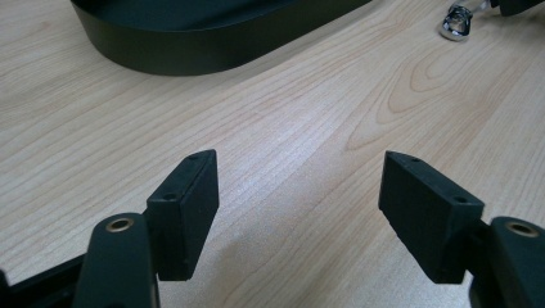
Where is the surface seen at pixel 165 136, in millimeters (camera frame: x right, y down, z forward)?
(-58, -9, 150)

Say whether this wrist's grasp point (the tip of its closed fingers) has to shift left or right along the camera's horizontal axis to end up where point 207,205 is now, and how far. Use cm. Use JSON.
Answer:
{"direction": "left", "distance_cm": 3.0}

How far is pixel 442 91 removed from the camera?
0.187m

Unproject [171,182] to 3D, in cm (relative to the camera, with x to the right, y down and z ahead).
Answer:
(-2.7, 0.8, 7.4)

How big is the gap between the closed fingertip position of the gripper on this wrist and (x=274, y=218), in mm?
27

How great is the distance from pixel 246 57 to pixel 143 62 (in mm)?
64

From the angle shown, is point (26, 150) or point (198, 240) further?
point (26, 150)

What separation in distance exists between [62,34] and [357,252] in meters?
0.239

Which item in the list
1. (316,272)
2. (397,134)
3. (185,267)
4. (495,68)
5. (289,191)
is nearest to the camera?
(185,267)

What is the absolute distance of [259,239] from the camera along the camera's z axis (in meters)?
0.120

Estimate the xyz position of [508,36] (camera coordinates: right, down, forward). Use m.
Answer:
(0.201, -0.100, 0.236)

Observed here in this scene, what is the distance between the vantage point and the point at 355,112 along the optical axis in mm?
170

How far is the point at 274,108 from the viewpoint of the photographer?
16.7 centimetres

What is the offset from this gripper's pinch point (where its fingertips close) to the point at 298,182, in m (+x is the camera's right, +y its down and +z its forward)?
(0.003, 0.007, 0.025)

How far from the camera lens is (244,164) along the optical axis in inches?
5.61

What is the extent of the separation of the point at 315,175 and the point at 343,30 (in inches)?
5.63

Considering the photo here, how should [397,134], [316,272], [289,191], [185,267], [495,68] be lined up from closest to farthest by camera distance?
[185,267], [316,272], [289,191], [397,134], [495,68]

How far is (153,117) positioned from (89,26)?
7.3 cm

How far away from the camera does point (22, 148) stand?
139mm

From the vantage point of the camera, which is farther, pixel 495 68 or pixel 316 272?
pixel 495 68

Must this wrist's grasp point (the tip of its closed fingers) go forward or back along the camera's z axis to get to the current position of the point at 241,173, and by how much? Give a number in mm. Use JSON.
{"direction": "forward", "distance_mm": 26}

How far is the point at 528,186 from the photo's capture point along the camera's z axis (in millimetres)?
146

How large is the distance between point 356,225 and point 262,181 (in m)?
0.048

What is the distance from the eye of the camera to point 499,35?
23.6 centimetres

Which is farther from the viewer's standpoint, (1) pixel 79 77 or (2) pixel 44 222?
(1) pixel 79 77

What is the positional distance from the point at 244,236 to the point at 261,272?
0.054 feet

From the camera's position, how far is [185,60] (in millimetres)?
170
